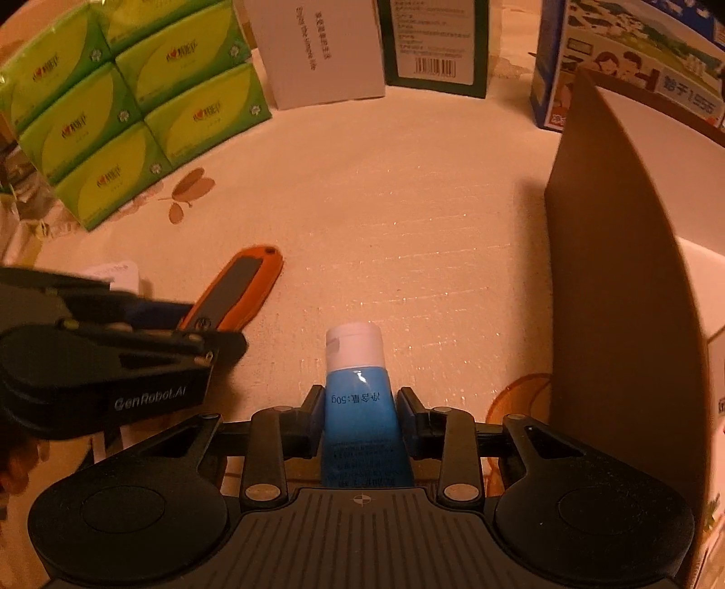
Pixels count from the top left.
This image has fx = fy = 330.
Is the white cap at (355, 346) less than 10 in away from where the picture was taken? yep
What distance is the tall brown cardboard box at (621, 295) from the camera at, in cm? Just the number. 10.0
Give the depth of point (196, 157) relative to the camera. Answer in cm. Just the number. 33.1
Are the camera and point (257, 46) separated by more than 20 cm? yep
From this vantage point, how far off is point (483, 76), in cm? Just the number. 30.1
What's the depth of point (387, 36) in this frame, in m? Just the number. 0.299
